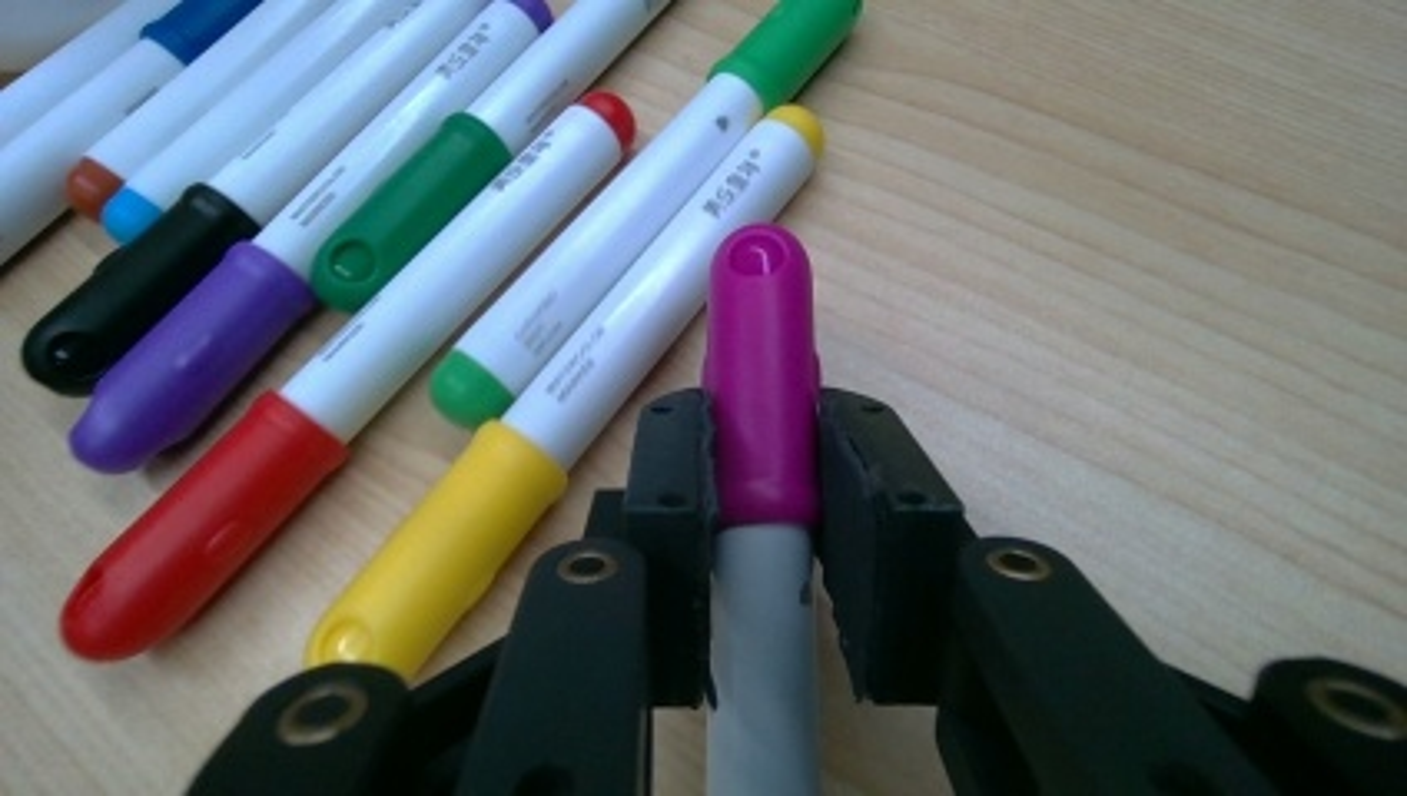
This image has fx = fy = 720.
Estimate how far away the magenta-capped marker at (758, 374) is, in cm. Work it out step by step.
Physical span ≈ 1.5 cm
Edge pixels: (705, 374), (817, 374)
Span in the image = 817 - 705 = 112 px
Distance from the camera = focal length · physical span / span in the image = 720 · 1.5 / 112 = 9.6 cm
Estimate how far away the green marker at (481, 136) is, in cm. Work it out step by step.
Physical span ≈ 1.3 cm
Edge pixels: (459, 113), (505, 160)
Span in the image = √((505 - 459)² + (160 - 113)²) = 66 px
Distance from the camera = focal length · physical span / span in the image = 720 · 1.3 / 66 = 14.2 cm
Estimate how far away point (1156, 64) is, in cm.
16.8
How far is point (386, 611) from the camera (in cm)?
11.1
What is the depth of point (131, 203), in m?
0.146
